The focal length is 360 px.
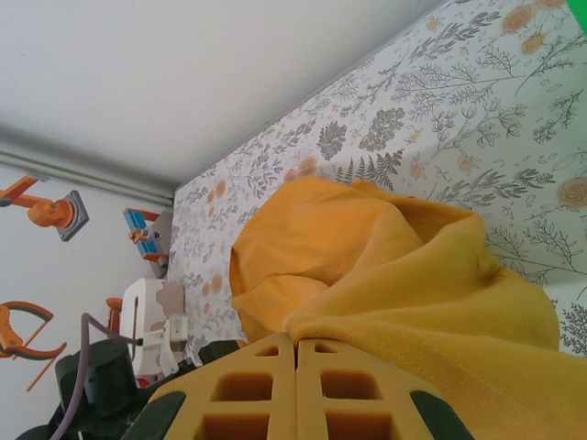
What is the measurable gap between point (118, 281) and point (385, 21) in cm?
78.6

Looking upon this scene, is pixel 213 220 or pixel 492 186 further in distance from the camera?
pixel 213 220

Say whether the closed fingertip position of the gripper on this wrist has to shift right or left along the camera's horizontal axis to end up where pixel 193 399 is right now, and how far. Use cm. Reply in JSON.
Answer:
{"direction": "left", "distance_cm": 1.8}

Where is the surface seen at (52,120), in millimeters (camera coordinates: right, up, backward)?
(-504, 206, -745)

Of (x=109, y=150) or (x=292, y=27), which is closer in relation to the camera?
(x=292, y=27)

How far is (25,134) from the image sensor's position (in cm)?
78.9

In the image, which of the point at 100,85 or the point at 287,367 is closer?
the point at 287,367

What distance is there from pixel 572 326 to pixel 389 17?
1.462 ft

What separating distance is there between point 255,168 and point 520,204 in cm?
46.0

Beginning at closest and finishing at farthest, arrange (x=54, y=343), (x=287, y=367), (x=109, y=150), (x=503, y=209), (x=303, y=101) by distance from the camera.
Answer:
(x=287, y=367)
(x=503, y=209)
(x=303, y=101)
(x=54, y=343)
(x=109, y=150)

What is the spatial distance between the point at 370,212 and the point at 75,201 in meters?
0.742

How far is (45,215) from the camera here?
0.793 m

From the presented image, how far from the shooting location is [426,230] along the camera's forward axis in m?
0.380

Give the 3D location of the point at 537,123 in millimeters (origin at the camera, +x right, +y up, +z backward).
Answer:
(232, 92, -341)

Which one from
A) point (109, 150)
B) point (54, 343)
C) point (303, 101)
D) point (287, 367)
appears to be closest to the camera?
point (287, 367)

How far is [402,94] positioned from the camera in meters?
0.469

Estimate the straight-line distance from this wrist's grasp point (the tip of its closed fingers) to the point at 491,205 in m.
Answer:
0.330

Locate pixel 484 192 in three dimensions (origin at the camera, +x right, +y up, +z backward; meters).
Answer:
(0.193, 0.028, -0.364)

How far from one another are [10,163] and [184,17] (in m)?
0.548

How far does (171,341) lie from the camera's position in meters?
0.481

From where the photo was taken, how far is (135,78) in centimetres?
62.5

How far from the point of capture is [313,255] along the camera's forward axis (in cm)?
48.2

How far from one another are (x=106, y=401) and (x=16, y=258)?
529 millimetres

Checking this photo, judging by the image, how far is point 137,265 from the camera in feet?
2.978

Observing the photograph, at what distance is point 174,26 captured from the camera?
52.4 centimetres

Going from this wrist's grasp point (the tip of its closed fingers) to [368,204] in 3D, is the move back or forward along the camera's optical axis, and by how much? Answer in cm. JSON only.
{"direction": "forward", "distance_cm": 32.4}

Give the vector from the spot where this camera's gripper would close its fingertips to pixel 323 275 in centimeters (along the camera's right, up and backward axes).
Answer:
(3.6, -3.8, -36.9)
